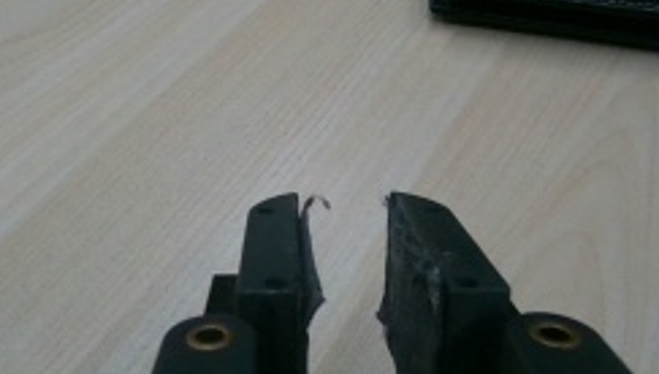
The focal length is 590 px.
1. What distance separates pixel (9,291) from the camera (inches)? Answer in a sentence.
Measured from the camera, pixel (9,291) is 5.5 inches away.
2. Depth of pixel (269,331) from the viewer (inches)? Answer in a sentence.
In camera coordinates, pixel (269,331) has a depth of 3.0 inches.
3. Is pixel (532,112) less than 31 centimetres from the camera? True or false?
true
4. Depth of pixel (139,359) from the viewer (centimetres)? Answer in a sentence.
Seen from the camera, pixel (139,359) lies at a depth of 13.4 centimetres.
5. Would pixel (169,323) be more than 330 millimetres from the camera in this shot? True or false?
false
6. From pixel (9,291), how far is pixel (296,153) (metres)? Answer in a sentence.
The real-world distance between pixel (9,291) and pixel (296,153) is approximately 0.086 metres.
